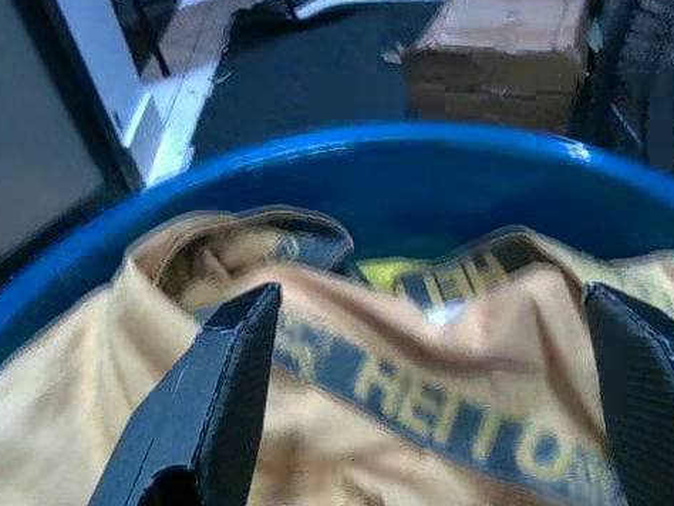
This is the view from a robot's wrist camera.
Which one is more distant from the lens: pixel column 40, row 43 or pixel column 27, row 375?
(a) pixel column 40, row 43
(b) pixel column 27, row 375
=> a
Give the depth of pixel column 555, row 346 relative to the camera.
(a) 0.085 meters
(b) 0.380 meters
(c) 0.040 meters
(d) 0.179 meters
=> d
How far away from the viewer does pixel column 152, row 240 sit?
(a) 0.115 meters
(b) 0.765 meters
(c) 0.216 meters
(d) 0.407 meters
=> c
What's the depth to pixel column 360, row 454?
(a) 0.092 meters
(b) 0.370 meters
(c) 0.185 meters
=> c
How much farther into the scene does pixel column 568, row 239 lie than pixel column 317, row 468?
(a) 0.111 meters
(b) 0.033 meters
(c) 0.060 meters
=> c
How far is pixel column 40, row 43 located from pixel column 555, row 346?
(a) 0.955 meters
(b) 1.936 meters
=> a
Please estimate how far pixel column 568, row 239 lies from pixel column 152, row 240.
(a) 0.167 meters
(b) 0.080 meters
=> a
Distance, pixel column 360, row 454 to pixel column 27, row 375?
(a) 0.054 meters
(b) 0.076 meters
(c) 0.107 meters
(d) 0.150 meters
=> c
